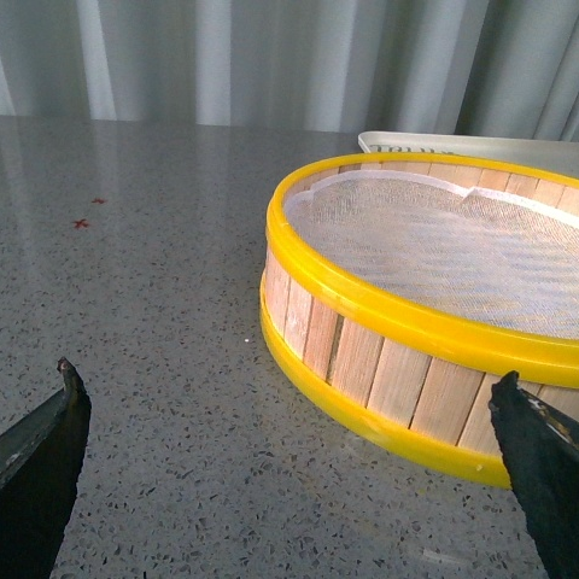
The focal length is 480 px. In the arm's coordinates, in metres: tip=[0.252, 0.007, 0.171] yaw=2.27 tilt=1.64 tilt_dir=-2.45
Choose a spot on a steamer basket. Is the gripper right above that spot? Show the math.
Steamer basket: at (403, 370)
Where the gripper would land: below the image
Offset right in the image ~ 0.052 m
Offset up in the image ~ 0.066 m
Image right, in the arm's axes = (cos(yaw), sin(yaw)) = (cos(2.27), sin(2.27)) = (-0.644, 0.765)
Image up, in the arm's axes = (-sin(yaw), cos(yaw)) = (-0.765, -0.644)
Move = offset right * image right + offset up * image up = 0.052 * (-0.644, 0.765) + 0.066 * (-0.765, -0.644) = (-0.084, -0.003) m
Target = tip + move = (0.252, 0.007) + (-0.084, -0.003) = (0.168, 0.004) m
Distance to move = sqrt((-0.084)**2 + (-0.003)**2) = 0.084 m
Lined up (within 0.02 m)? 0.084 >= 0.02, so no
